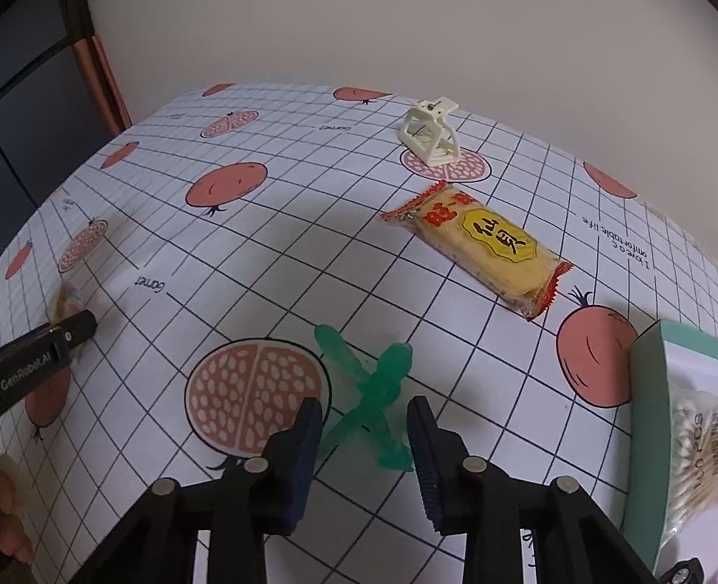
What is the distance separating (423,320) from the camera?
0.495 feet

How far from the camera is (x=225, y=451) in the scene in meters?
0.118

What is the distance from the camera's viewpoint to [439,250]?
0.579ft

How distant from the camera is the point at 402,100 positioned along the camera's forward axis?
31.0cm

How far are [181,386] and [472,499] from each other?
14.0 centimetres

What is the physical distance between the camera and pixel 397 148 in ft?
0.809

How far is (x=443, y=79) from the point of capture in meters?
0.305

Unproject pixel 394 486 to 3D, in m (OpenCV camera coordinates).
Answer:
(0.014, 0.077, 0.108)

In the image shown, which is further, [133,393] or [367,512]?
[133,393]

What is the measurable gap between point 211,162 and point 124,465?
0.857 feet

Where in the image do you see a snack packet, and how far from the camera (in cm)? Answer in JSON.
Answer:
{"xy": [481, 247], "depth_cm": 14.5}

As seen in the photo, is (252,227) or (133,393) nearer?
(133,393)

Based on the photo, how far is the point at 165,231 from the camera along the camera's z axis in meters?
0.207

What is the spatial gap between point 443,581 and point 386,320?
123 mm

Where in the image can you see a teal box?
[650, 424]

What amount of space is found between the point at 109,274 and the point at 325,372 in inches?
7.60

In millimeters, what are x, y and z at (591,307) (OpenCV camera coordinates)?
(138, 5, 150)

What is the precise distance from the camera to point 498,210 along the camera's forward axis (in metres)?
0.197

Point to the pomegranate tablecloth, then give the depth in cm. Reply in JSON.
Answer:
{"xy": [304, 249], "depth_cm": 18.2}

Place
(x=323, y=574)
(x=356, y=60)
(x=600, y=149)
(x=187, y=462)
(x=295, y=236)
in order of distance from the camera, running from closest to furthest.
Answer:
(x=323, y=574) < (x=187, y=462) < (x=295, y=236) < (x=600, y=149) < (x=356, y=60)

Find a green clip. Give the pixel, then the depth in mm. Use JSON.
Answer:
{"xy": [373, 398], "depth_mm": 129}
